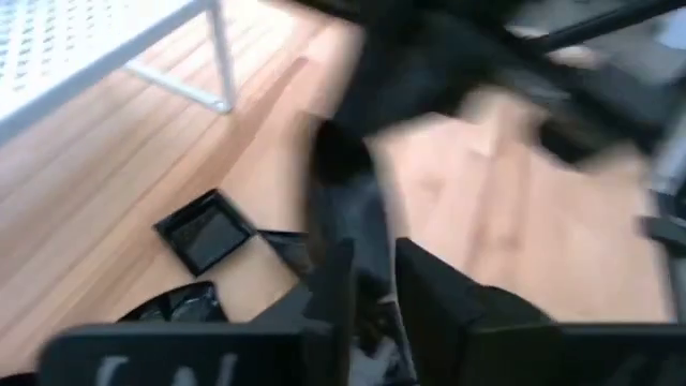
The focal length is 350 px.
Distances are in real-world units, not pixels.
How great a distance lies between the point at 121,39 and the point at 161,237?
0.152 meters

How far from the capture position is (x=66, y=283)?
267 millimetres

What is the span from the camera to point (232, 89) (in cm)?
37.7

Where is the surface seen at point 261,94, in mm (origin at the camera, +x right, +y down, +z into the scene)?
(-102, -123, 419)

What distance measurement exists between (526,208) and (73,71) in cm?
41.1

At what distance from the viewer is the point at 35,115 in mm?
192

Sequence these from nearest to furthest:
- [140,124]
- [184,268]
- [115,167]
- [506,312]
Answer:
[506,312]
[184,268]
[115,167]
[140,124]

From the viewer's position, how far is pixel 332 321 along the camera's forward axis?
6.0 centimetres

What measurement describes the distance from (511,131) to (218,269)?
0.390 m

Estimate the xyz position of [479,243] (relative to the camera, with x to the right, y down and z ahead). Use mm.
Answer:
(133, 47, 343)

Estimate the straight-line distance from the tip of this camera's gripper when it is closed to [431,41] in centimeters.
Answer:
8.7

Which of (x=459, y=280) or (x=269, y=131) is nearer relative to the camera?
(x=459, y=280)

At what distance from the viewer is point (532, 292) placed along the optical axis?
12.65 inches

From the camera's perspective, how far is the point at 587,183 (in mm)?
417

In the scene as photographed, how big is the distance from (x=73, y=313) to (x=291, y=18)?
46.4cm

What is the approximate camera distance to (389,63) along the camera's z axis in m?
0.141

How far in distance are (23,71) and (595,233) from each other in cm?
50.3

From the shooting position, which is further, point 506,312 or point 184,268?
point 184,268

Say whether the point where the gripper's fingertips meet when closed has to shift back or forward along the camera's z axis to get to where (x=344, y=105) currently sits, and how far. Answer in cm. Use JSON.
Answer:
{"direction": "forward", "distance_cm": 3.6}

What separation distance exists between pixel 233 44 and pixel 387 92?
0.403 meters

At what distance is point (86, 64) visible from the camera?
210 mm

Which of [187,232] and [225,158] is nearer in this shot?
[187,232]

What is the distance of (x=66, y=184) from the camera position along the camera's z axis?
31.5 centimetres

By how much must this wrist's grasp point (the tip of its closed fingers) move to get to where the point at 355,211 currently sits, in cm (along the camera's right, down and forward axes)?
(-0.6, -1.3, 3.0)

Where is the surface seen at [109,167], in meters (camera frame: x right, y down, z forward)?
(-0.227, -0.028, 0.332)

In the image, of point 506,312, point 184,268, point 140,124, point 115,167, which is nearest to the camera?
point 506,312

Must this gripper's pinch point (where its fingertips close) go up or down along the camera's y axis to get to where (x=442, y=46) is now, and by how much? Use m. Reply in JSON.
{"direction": "up", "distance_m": 0.077}
